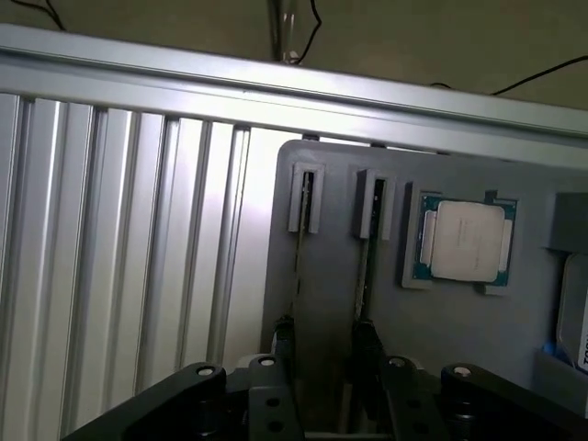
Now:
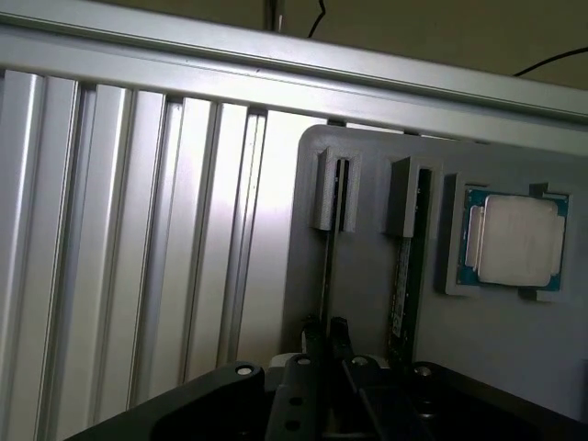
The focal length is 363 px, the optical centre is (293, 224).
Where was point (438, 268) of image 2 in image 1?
[399, 265]
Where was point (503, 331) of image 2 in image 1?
[458, 320]
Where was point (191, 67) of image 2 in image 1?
[186, 92]
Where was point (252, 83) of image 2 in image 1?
[237, 104]
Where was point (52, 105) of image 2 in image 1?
[72, 126]
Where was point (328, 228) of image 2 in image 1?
[296, 230]
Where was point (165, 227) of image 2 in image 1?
[165, 228]
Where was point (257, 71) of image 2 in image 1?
[244, 92]
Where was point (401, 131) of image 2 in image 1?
[369, 144]
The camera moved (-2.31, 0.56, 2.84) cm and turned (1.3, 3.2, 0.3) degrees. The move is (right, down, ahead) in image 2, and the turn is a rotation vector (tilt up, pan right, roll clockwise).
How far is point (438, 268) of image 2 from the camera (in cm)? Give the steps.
In image 1: (399, 265)
Lens distortion: small
Corrected for the turn = (399, 265) rotated by (-1.3, -3.2, -0.3) degrees = (378, 272)
Parallax in x = 378 - 438 = -60 px
Pixels from centre = 378 - 293 = 85 px
Depth = (focal length * move right - pixels from centre * move ahead) / parallax = (363 * (-2.31) - 85 * 2.84) / (-60) = (-838.53 - 241.4) / (-60) = -1079.93 / (-60) = 18.0 cm
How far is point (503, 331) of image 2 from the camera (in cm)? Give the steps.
In image 1: (458, 320)
Lens distortion: small
Corrected for the turn = (458, 320) rotated by (-1.3, -3.2, -0.3) degrees = (436, 326)
Parallax in x = 436 - 503 = -67 px
Pixels from centre = 436 - 293 = 143 px
Depth = (focal length * move right - pixels from centre * move ahead) / parallax = (363 * (-2.31) - 143 * 2.84) / (-67) = (-838.53 - 406.12) / (-67) = -1244.65 / (-67) = 18.6 cm
